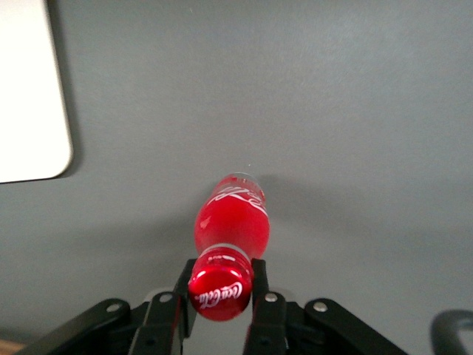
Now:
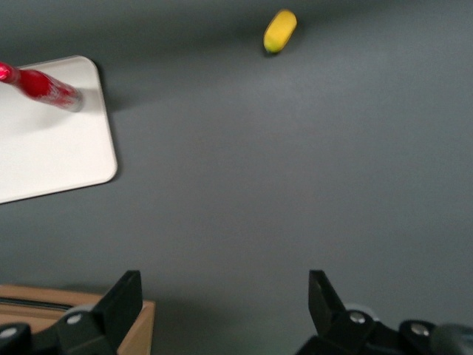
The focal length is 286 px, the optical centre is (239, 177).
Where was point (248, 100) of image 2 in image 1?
[322, 53]
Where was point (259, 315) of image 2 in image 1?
out of view
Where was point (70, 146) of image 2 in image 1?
out of view
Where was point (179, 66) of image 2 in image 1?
out of view
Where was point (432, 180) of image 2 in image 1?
out of view
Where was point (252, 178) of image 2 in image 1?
[310, 197]
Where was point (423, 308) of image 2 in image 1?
out of view
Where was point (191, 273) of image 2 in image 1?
[191, 337]
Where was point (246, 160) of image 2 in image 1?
[304, 164]
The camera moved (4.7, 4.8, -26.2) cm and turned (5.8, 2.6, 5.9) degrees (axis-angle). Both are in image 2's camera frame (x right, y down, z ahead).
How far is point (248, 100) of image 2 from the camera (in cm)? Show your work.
Match in image 1: (322, 53)
Lens distortion: small
Corrected for the turn = (322, 53) rotated by (-5.8, -2.6, -5.9) degrees = (294, 80)
Disparity in x = 294 - 248 = 46 px
Pixels from centre = 294 - 239 = 55 px
Depth = (focal length * move right - pixels from centre * move ahead) / disparity = (286 * 4.7 - 55 * (-26.2)) / 46 = (1344.2 - (-1441)) / 46 = 2785.2 / 46 = 60.5 cm
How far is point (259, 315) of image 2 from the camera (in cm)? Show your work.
Match in image 1: out of view, so can't triangulate
Depth ≈ 61.3 cm
